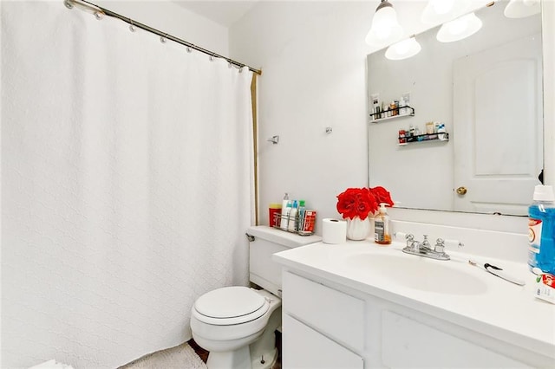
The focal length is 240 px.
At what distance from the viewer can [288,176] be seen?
1556 mm

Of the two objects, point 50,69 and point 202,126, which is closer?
point 50,69

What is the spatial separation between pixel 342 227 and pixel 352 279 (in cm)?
39

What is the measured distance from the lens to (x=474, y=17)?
0.87 meters

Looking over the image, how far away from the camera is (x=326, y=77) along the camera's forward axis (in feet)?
4.35

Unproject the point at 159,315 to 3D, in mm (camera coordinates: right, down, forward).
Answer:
(-650, 722, 1307)

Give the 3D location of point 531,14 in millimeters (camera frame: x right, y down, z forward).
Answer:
(832, -559, 780)

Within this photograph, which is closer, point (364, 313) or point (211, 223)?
point (364, 313)

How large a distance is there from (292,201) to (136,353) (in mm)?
1154

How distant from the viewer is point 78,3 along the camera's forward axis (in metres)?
1.09

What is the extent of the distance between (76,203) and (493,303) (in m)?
1.51

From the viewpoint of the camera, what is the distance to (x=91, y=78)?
112 centimetres

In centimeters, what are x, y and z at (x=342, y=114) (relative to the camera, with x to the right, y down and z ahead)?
(35, -37, 125)

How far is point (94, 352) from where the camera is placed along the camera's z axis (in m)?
1.13

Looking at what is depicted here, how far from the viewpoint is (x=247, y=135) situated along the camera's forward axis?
166cm

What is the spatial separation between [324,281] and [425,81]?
0.91m

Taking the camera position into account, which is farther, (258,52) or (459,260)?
(258,52)

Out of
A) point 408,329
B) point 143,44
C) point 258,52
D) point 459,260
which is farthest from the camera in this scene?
point 258,52

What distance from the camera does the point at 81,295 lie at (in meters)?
1.10

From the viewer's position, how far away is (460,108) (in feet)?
2.99

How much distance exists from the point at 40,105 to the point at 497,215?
185 cm

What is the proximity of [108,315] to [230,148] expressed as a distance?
111 cm

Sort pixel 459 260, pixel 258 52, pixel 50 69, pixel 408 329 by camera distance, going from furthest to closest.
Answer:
1. pixel 258 52
2. pixel 50 69
3. pixel 459 260
4. pixel 408 329
